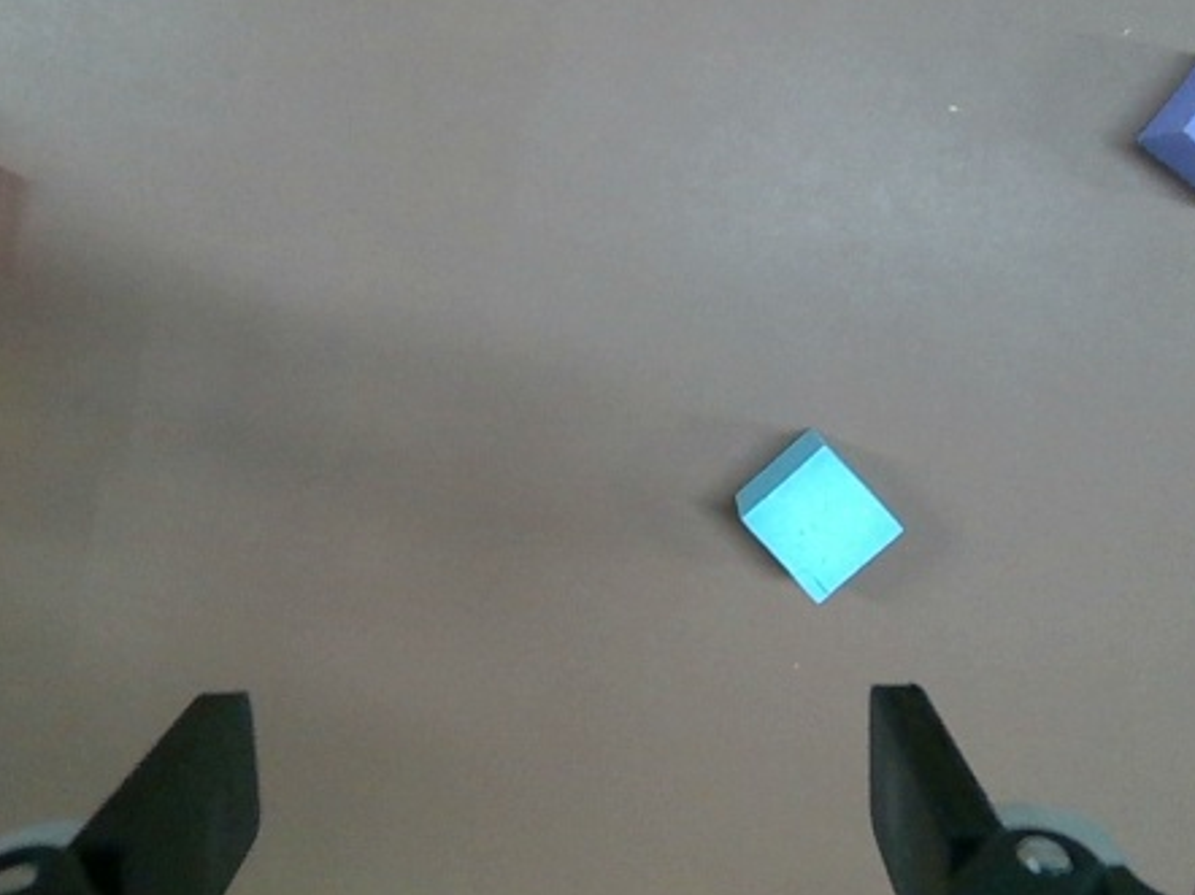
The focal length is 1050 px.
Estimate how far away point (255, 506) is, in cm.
61.3
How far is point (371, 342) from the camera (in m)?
0.604
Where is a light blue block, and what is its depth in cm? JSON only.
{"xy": [817, 517], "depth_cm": 54.2}
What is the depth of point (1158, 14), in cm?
57.0
